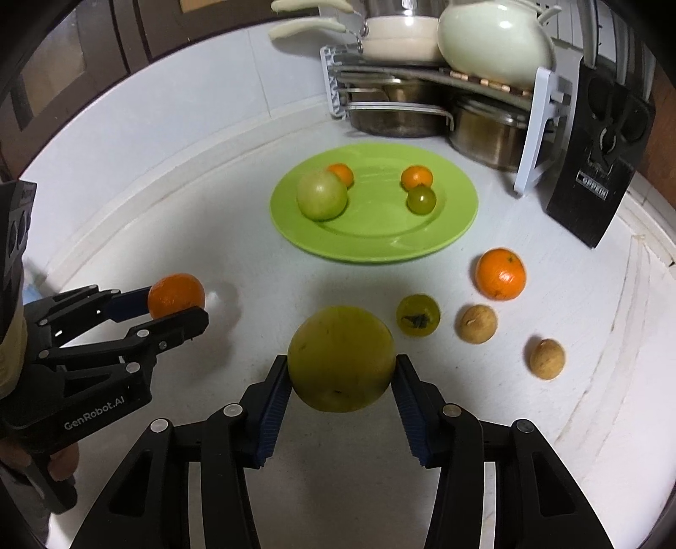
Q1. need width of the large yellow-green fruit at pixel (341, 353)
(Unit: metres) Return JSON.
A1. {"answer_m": 0.044}

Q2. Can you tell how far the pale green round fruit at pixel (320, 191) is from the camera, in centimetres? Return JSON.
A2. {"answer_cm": 22.4}

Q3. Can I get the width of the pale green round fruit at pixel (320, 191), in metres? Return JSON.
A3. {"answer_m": 0.048}

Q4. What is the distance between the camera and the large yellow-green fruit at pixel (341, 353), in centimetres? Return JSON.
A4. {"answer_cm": 9.5}

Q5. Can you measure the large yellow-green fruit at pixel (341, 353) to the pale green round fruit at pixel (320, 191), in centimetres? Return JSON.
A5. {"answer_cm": 17.2}

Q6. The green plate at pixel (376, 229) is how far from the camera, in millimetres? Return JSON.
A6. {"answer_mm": 235}

